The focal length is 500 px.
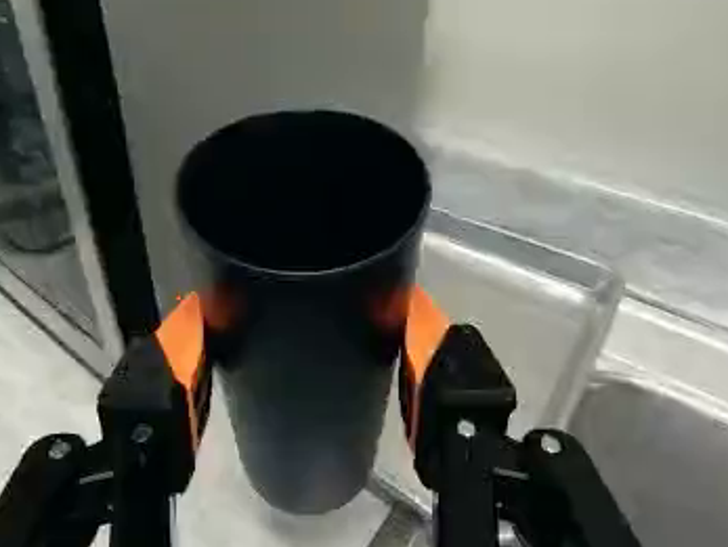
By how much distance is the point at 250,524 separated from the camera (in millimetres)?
319

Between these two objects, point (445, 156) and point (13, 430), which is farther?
point (445, 156)

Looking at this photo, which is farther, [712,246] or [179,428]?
[712,246]

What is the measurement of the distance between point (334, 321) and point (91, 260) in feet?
0.626

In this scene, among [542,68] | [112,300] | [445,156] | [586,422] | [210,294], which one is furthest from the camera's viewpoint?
[445,156]

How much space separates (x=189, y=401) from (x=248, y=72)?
22.6 cm

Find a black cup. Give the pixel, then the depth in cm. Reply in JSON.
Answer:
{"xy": [303, 399], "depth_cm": 16.9}

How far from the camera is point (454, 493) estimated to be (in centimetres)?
11.8

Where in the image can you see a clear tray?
(565,309)

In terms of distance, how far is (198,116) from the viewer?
0.274 m

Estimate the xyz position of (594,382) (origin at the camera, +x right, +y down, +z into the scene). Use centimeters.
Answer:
(18.7, 8.9, 44.9)

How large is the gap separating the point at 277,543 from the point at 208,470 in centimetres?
6.7

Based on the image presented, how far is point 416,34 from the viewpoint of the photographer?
1.530 feet

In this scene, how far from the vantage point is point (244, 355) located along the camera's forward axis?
15.7 cm

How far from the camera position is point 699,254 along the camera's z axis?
501mm

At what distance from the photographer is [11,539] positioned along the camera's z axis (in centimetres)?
9.7

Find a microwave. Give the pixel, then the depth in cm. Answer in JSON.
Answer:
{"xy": [240, 11], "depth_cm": 27.0}

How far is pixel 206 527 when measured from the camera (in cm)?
31.5

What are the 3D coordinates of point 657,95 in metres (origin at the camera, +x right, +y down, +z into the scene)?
(0.264, -0.162, 0.474)

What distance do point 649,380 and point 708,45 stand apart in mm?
284
